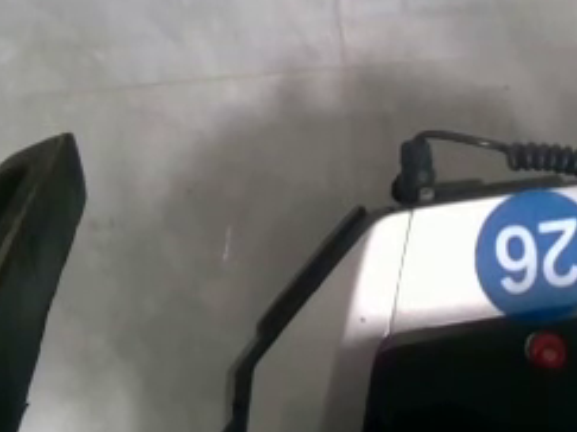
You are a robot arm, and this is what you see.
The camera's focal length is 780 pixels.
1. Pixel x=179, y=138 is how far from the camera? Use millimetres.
760 mm
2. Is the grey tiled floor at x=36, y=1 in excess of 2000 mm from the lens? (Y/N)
N
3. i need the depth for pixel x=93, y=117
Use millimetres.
751 mm
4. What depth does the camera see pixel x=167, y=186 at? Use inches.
29.9 in
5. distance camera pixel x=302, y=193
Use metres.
0.775 m
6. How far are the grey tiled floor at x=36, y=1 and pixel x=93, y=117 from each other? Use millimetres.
123 mm
